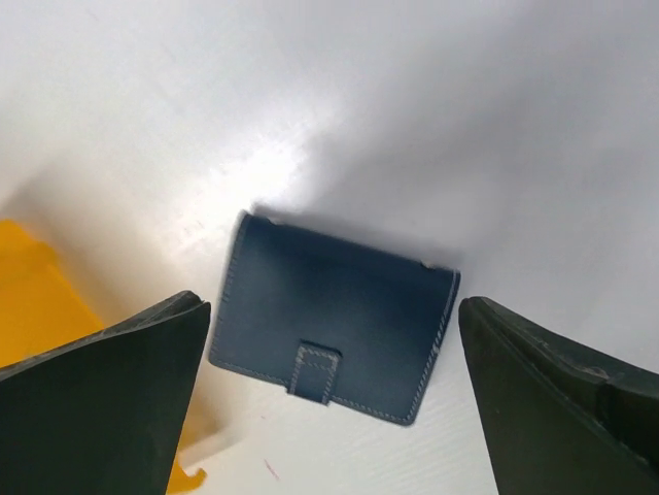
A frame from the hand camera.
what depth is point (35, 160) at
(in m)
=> 0.229
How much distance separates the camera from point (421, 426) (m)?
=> 0.242
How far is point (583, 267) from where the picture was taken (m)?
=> 0.206
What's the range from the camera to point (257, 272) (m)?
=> 0.213
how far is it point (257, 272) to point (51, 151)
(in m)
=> 0.124
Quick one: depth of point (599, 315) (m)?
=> 0.211
